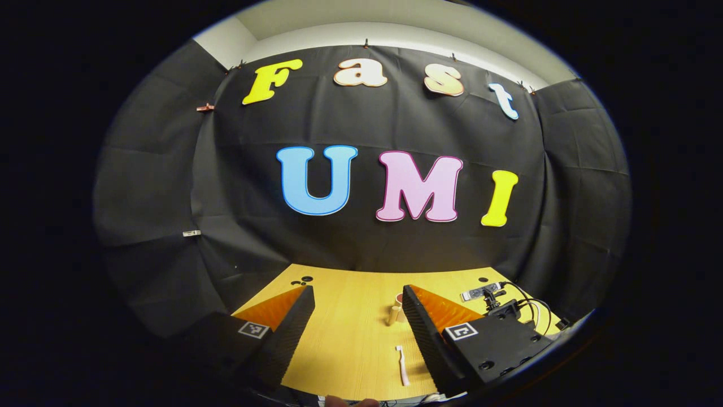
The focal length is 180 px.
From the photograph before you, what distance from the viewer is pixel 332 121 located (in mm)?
650

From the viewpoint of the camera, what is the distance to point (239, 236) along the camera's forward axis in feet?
2.300

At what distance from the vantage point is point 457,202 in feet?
2.328

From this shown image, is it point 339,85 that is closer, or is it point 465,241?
point 339,85

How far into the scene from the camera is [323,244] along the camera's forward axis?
2.618 feet

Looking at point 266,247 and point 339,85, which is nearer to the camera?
point 339,85

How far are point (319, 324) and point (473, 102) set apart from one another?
1171mm

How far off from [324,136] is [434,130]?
451 millimetres

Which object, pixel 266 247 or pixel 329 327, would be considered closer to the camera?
pixel 329 327

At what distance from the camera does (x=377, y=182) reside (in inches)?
27.78

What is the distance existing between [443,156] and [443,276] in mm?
632

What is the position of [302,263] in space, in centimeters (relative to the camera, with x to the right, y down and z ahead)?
(-30.2, 31.4, 84.0)

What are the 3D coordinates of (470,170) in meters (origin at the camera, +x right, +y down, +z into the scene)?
(0.471, -0.187, 0.670)

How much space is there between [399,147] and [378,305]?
2.215 feet

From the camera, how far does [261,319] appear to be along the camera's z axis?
0.082m

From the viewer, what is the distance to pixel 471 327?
0.064 metres

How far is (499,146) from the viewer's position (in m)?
0.623

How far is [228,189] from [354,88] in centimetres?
75.0

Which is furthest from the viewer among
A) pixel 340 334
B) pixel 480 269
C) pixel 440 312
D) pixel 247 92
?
pixel 480 269

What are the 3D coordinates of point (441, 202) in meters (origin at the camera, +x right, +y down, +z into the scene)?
(0.335, -0.032, 0.708)

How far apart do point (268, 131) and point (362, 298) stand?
858 mm

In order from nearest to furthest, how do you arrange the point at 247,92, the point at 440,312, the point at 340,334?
the point at 440,312, the point at 340,334, the point at 247,92

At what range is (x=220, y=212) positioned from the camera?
2.092 feet
